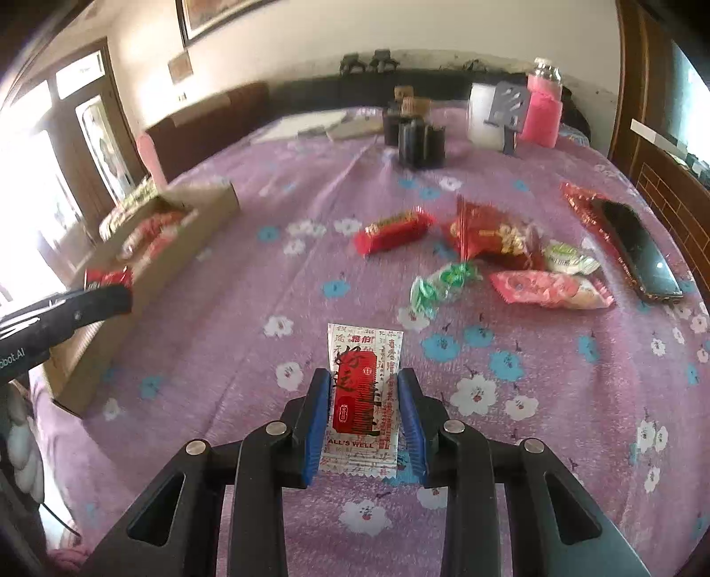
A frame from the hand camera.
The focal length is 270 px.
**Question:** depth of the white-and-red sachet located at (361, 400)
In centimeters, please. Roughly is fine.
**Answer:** 12 cm

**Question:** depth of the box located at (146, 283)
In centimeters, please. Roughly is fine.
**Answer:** 20 cm

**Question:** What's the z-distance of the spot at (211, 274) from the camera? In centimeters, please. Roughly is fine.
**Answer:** 23 cm

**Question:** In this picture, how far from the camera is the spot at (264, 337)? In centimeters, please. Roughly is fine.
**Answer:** 18 cm

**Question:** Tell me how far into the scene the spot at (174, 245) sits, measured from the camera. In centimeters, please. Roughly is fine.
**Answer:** 22 cm

